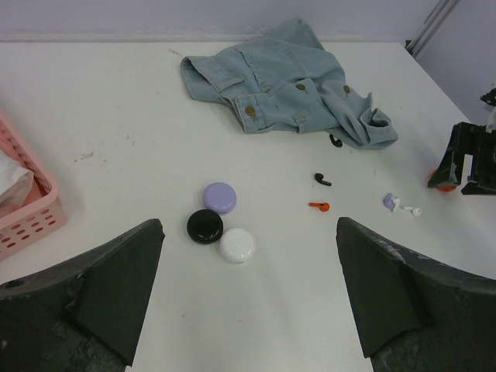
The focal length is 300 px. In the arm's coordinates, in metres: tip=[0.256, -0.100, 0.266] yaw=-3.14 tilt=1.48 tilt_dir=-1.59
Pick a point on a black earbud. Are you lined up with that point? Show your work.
Black earbud: pixel (319, 177)
Where the gripper would land, going straight down: (203, 320)
Error right in the picture: about 0.174 m
Error up in the picture: about 0.230 m
Picture right, in the arm's axes = (cos(yaw), sin(yaw)) = (cos(-3.14), sin(-3.14)) = (-1.000, -0.002)
Picture up, in the arm's axes = (-sin(yaw), cos(yaw)) = (0.002, -1.000)
Move = error right * picture right + error up * picture up = 0.174 * (-1.000, -0.002) + 0.230 * (0.002, -1.000) = (-0.174, -0.230) m
New position = tip + move = (0.256, -0.100) + (-0.174, -0.230) = (0.082, -0.330) m
Length of the move = sqrt((-0.174)^2 + (-0.230)^2) = 0.288 m
Lined up (within 0.02 m)? 0.288 >= 0.02, so no
